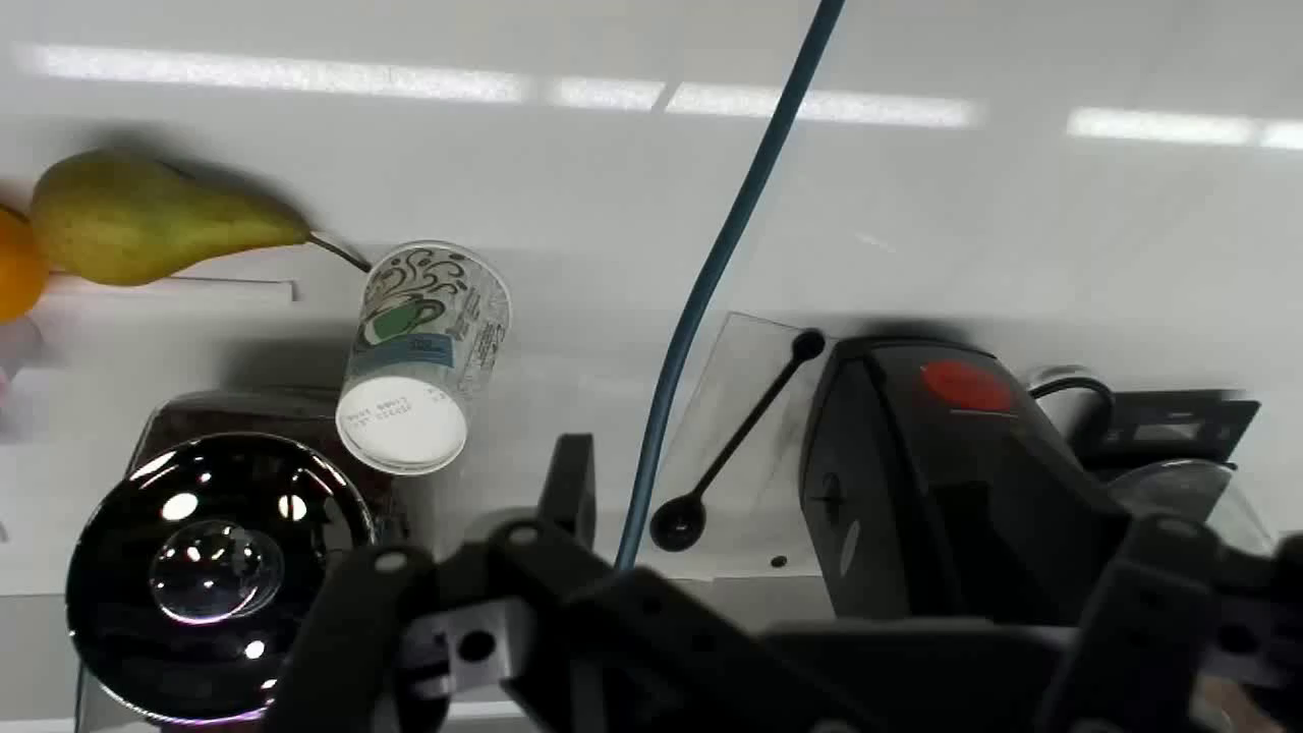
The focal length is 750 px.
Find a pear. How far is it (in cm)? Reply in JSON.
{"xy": [153, 218], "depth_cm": 35.2}
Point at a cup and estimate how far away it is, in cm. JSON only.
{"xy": [428, 326], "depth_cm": 36.8}
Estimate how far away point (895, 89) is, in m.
0.40
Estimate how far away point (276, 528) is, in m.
0.34
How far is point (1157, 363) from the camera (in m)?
0.52
